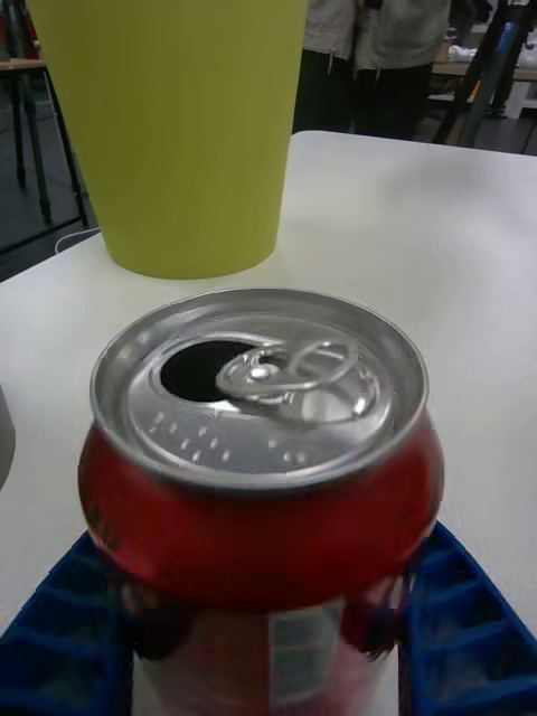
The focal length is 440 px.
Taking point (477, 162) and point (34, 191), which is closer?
point (477, 162)

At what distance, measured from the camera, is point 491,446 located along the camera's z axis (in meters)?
0.230

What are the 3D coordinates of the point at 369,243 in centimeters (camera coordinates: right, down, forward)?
(10.1, -11.5, 43.0)

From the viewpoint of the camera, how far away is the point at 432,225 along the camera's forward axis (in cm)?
46.9

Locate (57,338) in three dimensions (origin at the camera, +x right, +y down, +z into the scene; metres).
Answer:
(-0.142, -0.015, 0.298)

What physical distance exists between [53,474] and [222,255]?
0.216 meters

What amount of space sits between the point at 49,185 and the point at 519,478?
9.209ft

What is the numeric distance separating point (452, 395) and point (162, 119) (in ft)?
0.822

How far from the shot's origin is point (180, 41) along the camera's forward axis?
249 mm

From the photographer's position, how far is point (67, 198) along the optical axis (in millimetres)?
2312

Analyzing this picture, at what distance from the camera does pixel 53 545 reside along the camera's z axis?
0.598 ft

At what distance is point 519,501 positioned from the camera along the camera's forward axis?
0.671 feet

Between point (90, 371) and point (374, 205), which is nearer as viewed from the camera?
point (90, 371)

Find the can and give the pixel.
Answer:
(264, 449)

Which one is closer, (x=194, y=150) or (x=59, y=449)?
(x=59, y=449)

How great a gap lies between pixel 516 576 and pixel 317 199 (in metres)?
0.453

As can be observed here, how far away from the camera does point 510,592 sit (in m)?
0.172

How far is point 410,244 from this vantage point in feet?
1.409
